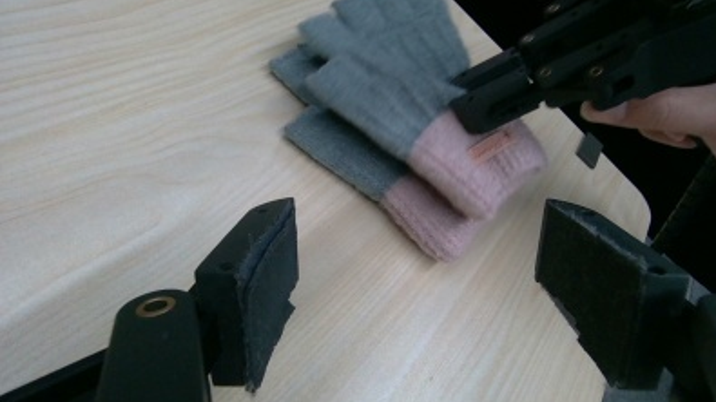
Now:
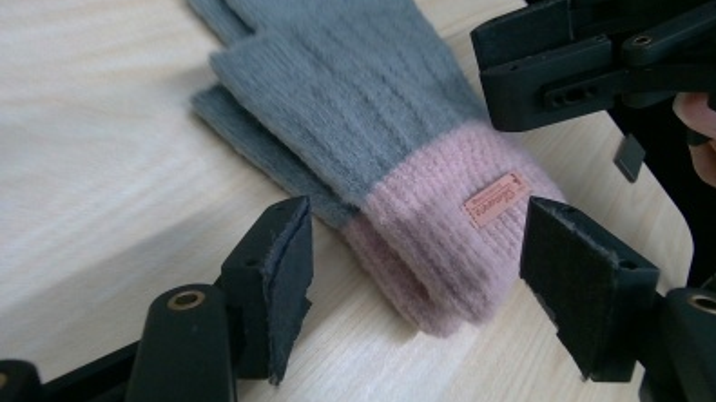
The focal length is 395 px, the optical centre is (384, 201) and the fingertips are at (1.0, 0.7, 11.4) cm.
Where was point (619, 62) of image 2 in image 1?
[535, 86]
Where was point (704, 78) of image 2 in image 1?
[584, 95]
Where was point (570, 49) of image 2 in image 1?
[503, 80]
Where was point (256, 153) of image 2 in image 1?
[326, 155]
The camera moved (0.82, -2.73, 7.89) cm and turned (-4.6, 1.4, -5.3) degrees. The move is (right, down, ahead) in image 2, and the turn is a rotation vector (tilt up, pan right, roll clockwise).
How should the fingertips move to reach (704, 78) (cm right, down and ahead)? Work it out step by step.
Match in image 1: (584, 95)
Lens distortion: small
Without the rotation = (584, 95) rotated by (4.6, -1.4, 5.3) degrees = (587, 81)
Shift in x = 587 - 704 = -117 px
Pixels from centre = 587 - 384 = 203 px
Depth = (focal length * move right - pixels from centre * move ahead) / shift = (395 * 0.82 - 203 * 7.89) / (-117) = (323.9 - 1601.67) / (-117) = -1277.77 / (-117) = 10.9 cm
Right of the camera = (x - centre x) * depth / focal length = (704 - 384) * 10.9 / 395 = 8.8 cm
Down from the camera = (y - centre y) * depth / focal length = (78 - 201) * 10.9 / 395 = -3.4 cm
Offset = (right, down, depth) - fingertips = (8.8, -3.4, 10.9) - (1.0, 0.7, 11.4) = (7.8, -4.1, -0.5) cm
Is that point where the fingertips would close? no
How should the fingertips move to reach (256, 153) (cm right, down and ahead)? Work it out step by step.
Match in image 1: (326, 155)
Lens distortion: small
Without the rotation = (326, 155) rotated by (4.6, -1.4, 5.3) degrees = (321, 117)
Shift in x = 321 - 256 = 65 px
Pixels from centre = 321 - 384 = -63 px
Depth = (focal length * move right - pixels from centre * move ahead) / shift = (395 * 0.82 - (-63) * 7.89) / 65 = (323.9 - (-497.07)) / 65 = 820.97 / 65 = 12.6 cm
Right of the camera = (x - centre x) * depth / focal length = (256 - 384) * 12.6 / 395 = -4.1 cm
Down from the camera = (y - centre y) * depth / focal length = (153 - 201) * 12.6 / 395 = -1.5 cm
Offset = (right, down, depth) - fingertips = (-4.1, -1.5, 12.6) - (1.0, 0.7, 11.4) = (-5.1, -2.2, 1.2) cm
Is that point where the fingertips would close? no
